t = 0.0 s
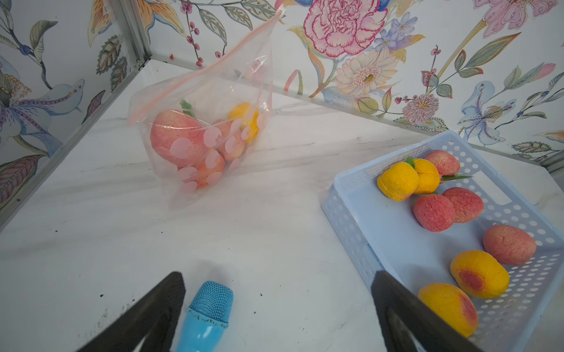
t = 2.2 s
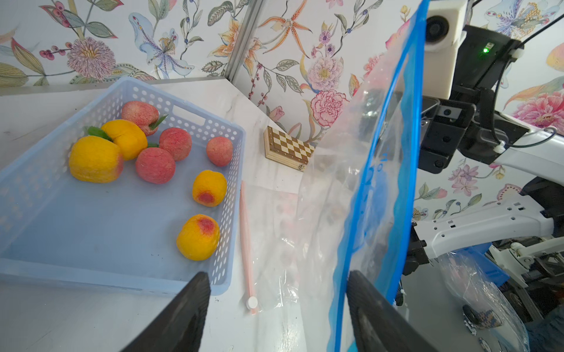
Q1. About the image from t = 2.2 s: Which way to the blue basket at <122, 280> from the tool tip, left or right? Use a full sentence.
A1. Compared with the jaws, the blue basket at <122, 280> is off to the left.

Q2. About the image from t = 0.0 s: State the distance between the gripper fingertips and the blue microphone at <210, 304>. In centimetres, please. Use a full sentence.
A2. From the fingertips, the distance to the blue microphone at <210, 304> comes to 15.7 cm.

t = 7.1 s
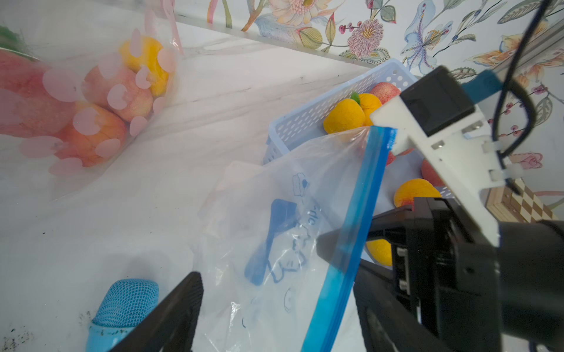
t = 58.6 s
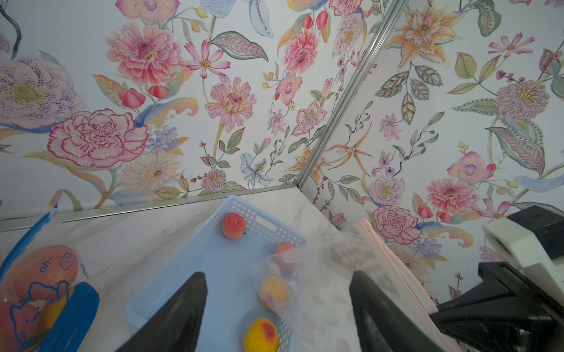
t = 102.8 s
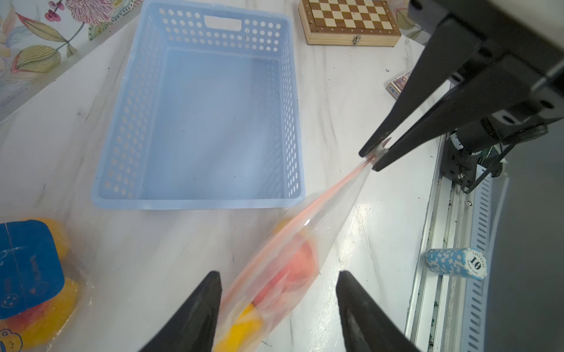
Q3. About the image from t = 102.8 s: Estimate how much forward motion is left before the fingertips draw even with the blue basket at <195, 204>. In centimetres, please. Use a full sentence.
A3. The gripper's remaining advance to be level with the blue basket at <195, 204> is 13.5 cm.

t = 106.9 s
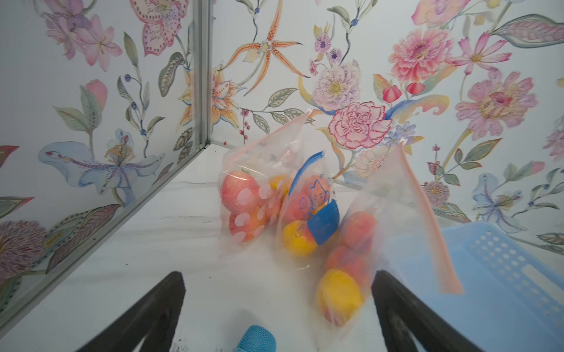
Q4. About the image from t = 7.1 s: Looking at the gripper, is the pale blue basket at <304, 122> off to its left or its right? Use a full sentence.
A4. Measured against the claw, the pale blue basket at <304, 122> lies right.

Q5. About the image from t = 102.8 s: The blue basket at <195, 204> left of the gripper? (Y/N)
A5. Y.

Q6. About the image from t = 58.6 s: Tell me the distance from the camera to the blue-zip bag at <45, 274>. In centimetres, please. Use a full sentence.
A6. From where the picture was taken, the blue-zip bag at <45, 274> is about 25.9 cm away.

